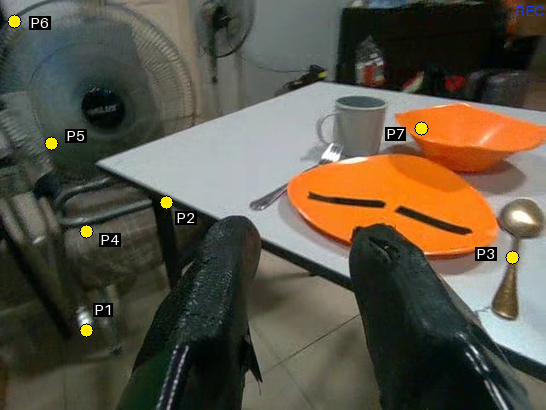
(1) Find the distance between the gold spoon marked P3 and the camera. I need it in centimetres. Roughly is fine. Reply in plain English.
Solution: From the viewpoint of this photo, the gold spoon marked P3 is 34 centimeters away.
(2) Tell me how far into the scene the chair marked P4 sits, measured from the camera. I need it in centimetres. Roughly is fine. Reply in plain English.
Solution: The distance from the camera to the chair marked P4 comes out to 87 centimeters.
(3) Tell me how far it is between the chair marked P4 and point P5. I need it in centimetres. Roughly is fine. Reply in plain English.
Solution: A straight line from the chair marked P4 to point P5 would be 23 centimeters long.
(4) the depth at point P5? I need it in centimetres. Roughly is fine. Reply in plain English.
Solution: The z-distance from the camera to point P5 is 84 centimeters.
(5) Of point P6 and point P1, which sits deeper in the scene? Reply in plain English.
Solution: Of point P6 and point P1, the more distant from the viewpoint is point P1.
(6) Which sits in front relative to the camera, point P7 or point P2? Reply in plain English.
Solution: In this photo, of point P7 and point P2, the one closer to the camera is point P2.
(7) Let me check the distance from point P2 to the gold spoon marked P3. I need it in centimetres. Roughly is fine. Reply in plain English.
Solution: The gold spoon marked P3 lies at a distance from point P2 of about 41 centimeters.
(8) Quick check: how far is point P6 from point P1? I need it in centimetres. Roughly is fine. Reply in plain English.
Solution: Point P1 lies at a distance from point P6 of about 87 centimeters.
